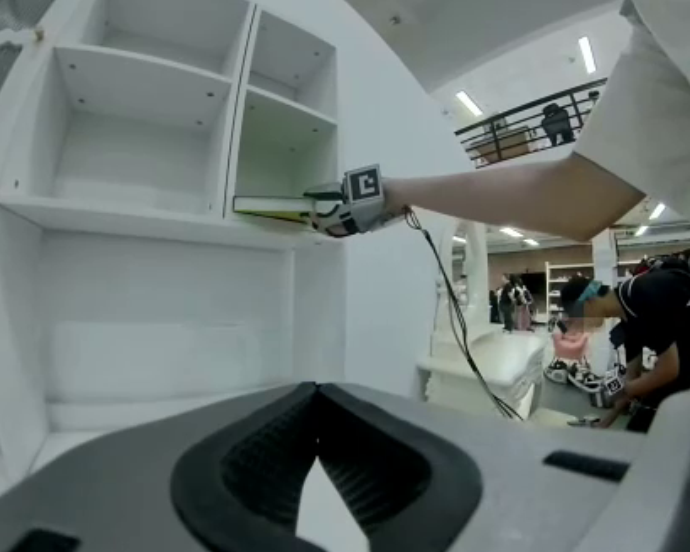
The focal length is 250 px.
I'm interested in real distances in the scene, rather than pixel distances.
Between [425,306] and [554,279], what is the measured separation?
589.1cm

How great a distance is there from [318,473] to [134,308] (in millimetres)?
563

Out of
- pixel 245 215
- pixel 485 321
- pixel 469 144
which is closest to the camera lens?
pixel 245 215

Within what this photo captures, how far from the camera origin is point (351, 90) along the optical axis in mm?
972

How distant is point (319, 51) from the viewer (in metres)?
0.619

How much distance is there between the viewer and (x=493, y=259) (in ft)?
19.501

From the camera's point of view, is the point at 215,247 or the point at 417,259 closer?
the point at 215,247

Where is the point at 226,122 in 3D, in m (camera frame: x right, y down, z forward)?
(-0.230, -0.306, 0.423)

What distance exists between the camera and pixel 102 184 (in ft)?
1.408

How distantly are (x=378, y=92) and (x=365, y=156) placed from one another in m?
0.425

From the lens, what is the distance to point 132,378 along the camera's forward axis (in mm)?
486

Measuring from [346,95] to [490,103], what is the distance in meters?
4.870

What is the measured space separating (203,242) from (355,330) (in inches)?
23.69

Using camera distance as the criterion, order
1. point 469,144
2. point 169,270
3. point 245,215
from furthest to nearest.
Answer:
point 469,144 > point 169,270 > point 245,215

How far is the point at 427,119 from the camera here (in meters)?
1.383

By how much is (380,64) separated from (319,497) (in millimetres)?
1720

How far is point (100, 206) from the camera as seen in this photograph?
0.295 m

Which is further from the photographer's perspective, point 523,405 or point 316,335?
point 523,405

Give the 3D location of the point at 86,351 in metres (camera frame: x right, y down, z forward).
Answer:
(-0.601, 0.190, 0.417)

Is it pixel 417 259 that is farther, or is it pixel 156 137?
pixel 417 259

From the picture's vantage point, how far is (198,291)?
60.7 centimetres

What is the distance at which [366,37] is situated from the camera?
1.076 m

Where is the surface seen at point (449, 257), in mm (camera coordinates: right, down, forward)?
(573, -98, 1355)
